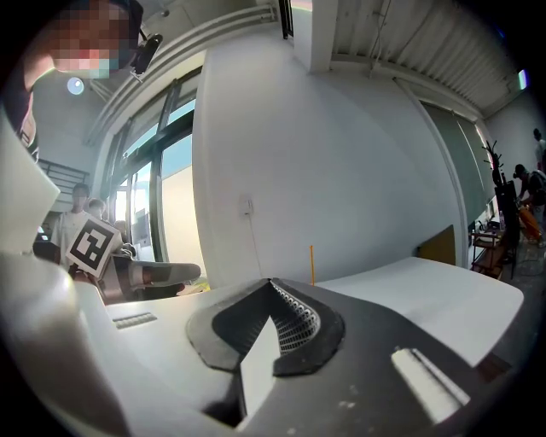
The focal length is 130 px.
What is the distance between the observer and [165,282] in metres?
0.136

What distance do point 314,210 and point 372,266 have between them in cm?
51.2

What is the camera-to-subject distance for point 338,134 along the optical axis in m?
0.736

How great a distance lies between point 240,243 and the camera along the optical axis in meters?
0.791

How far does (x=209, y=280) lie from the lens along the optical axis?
0.771 m

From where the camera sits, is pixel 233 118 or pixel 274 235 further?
pixel 233 118

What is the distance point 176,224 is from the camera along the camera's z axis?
1.231 m

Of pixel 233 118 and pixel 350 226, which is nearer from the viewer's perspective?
pixel 350 226

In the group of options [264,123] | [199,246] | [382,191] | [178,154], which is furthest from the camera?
[178,154]

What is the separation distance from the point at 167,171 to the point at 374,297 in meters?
2.165

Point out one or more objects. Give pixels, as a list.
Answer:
- stick [311, 265]

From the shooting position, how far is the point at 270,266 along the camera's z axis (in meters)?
0.753

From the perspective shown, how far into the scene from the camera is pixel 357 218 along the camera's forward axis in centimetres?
69.3

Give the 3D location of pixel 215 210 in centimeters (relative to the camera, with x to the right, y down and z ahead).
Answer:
(-39.5, -4.9, 83.0)

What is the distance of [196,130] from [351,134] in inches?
48.46

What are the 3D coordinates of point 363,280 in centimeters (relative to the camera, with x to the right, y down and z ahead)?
(41.6, 29.3, 49.6)

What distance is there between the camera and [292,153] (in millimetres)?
774

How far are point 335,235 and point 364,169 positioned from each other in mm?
473
